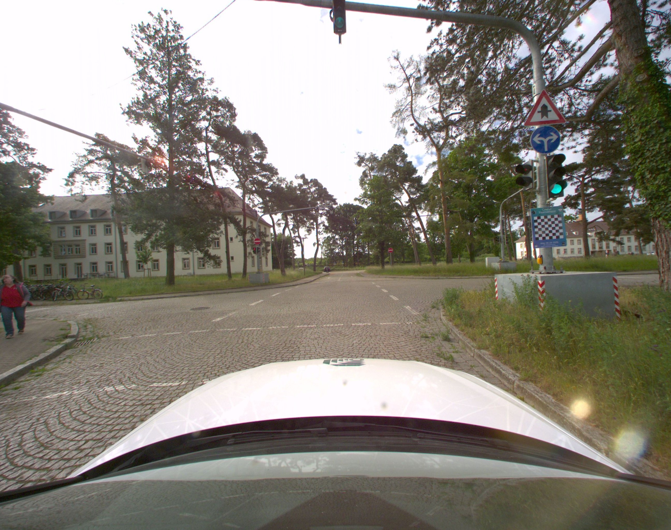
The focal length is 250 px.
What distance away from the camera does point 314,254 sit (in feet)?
172

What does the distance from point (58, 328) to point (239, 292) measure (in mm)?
9954

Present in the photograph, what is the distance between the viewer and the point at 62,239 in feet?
156

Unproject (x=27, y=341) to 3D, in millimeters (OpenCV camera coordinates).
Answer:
(-7932, 1944, 6358)

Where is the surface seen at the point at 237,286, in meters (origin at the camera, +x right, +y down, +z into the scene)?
(-8.44, 1.88, 20.58)

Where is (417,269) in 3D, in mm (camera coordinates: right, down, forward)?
(8513, 622, 27651)

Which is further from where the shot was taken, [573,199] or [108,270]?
[108,270]

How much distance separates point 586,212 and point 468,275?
18.7 meters

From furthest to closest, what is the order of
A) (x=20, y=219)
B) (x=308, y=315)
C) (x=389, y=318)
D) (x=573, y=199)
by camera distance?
(x=573, y=199) > (x=20, y=219) > (x=308, y=315) > (x=389, y=318)

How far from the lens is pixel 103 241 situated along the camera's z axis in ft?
155

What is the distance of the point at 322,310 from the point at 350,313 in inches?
46.6

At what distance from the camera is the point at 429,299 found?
10.0 m

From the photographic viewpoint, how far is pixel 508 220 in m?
65.0

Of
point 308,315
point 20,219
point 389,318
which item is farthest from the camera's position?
point 20,219

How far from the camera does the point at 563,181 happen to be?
16.3 ft

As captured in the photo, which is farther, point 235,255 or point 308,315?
point 235,255

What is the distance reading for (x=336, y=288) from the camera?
53.0ft

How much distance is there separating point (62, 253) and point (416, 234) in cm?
7307

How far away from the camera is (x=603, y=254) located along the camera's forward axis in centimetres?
2210

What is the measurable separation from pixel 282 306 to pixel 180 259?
45985 millimetres

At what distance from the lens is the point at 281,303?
1090cm

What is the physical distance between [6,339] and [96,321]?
2622 mm
